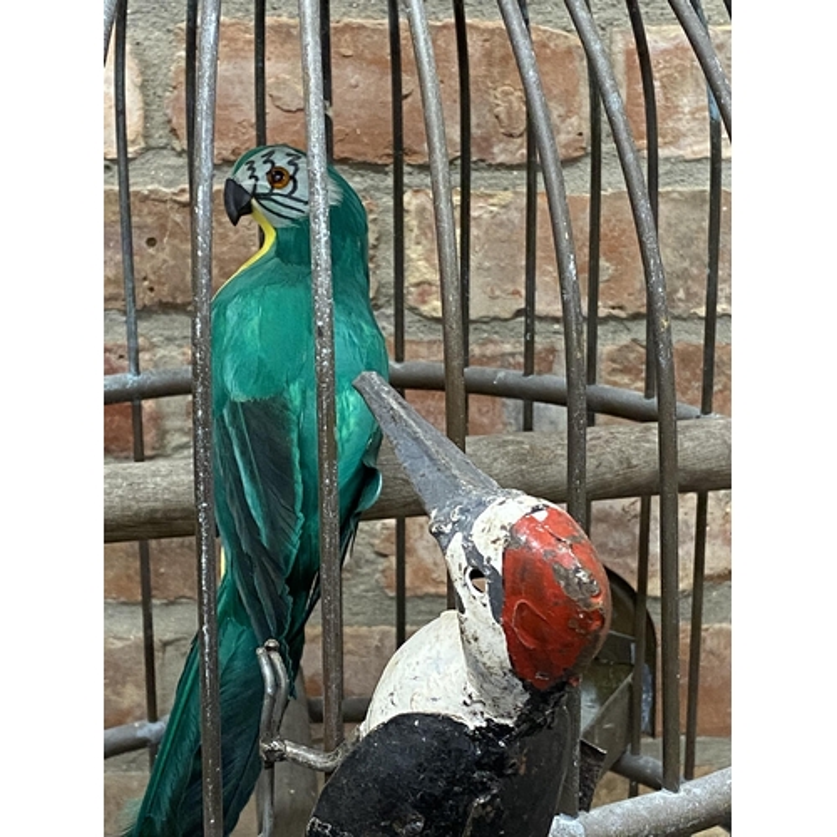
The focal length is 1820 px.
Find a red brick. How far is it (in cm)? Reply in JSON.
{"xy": [374, 89], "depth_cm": 93.9}
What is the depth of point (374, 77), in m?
0.939
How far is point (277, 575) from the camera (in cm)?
63.6
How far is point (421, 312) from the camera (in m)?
0.961
